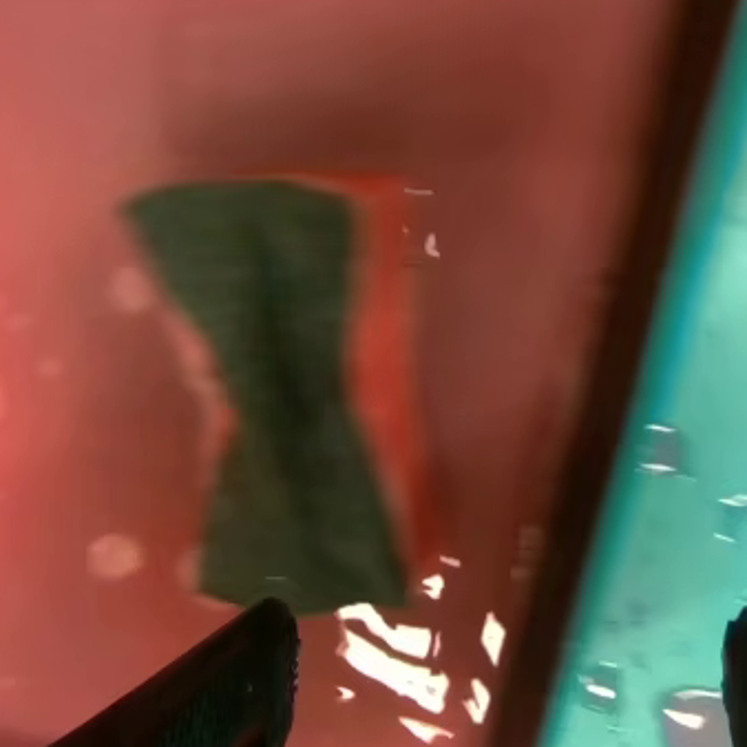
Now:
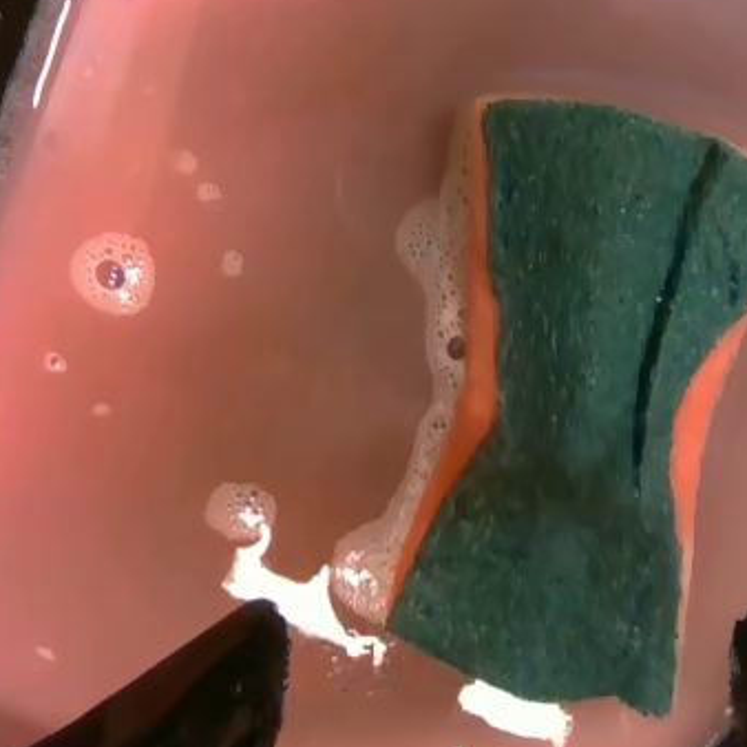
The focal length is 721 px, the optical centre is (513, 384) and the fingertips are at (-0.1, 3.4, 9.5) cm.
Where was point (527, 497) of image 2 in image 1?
[244, 470]
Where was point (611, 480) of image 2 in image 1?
[295, 443]
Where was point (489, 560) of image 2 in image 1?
[235, 524]
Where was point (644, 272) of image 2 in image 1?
[243, 289]
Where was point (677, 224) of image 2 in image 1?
[244, 250]
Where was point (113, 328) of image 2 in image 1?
out of view
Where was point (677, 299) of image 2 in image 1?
[279, 301]
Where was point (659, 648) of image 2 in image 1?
[379, 557]
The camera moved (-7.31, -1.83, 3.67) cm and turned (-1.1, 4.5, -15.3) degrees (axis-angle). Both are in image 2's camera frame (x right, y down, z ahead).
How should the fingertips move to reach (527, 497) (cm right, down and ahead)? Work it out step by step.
Same point in image 1: (244, 470)
Lens distortion: small
Corrected for the turn = (244, 470) rotated by (1.1, -4.5, 15.3) degrees = (166, 375)
Disparity in x = 166 - 527 = -361 px
Pixels from centre = 166 - 513 = -347 px
Depth = (focal length * move right - pixels from centre * move ahead) / disparity = (721 * (-7.31) - (-347) * 3.67) / (-361) = (-5270.51 - (-1273.49)) / (-361) = -3997.02 / (-361) = 11.1 cm
Right of the camera = (x - centre x) * depth / focal length = (527 - 513) * 11.1 / 721 = 0.2 cm
Down from the camera = (y - centre y) * depth / focal length = (497 - 384) * 11.1 / 721 = 1.7 cm
Offset = (right, down, depth) - fingertips = (0.2, 1.7, 11.1) - (-0.1, 3.4, 9.5) = (0.3, -1.7, 1.6) cm
Between the fingers? no
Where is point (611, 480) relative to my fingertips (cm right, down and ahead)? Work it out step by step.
Same point in image 1: (295, 443)
Lens distortion: small
Corrected for the turn = (295, 443) rotated by (1.1, -4.5, 15.3) degrees = (226, 362)
Disparity in x = 226 - 611 = -385 px
Pixels from centre = 226 - 513 = -287 px
Depth = (focal length * move right - pixels from centre * move ahead) / disparity = (721 * (-7.31) - (-287) * 3.67) / (-385) = (-5270.51 - (-1053.29)) / (-385) = -4217.22 / (-385) = 11.0 cm
Right of the camera = (x - centre x) * depth / focal length = (611 - 513) * 11.0 / 721 = 1.5 cm
Down from the camera = (y - centre y) * depth / focal length = (480 - 384) * 11.0 / 721 = 1.5 cm
Offset = (right, down, depth) - fingertips = (1.5, 1.5, 11.0) - (-0.1, 3.4, 9.5) = (1.6, -1.9, 1.5) cm
Between the fingers? no
